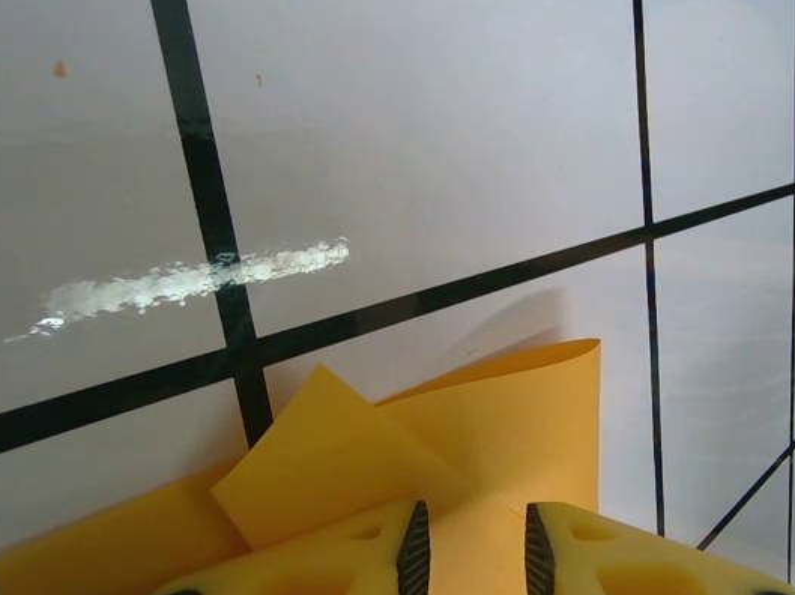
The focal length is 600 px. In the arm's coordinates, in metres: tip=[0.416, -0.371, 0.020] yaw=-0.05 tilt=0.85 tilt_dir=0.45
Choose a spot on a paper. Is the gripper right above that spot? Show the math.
Paper: at (501, 415)
Where the gripper would land: (437, 511)
Error right in the picture ≈ 0.014 m
Error up in the picture ≈ 0.015 m
Picture right, in the arm's axes = (cos(yaw), sin(yaw)) = (cos(-0.05), sin(-0.05)) = (0.999, -0.050)
Picture up, in the arm's axes = (-sin(yaw), cos(yaw)) = (0.050, 0.999)
Move = error right · picture right + error up · picture up = 0.014 · (0.999, -0.050) + 0.015 · (0.050, 0.999) = (0.015, 0.014) m
New position = tip + move = (0.416, -0.371) + (0.015, 0.014) = (0.431, -0.357) m
Distance to move = √(0.015² + 0.014²) = 0.021 m
Lined up (within 0.02 m)? 0.021 ≥ 0.02, so no
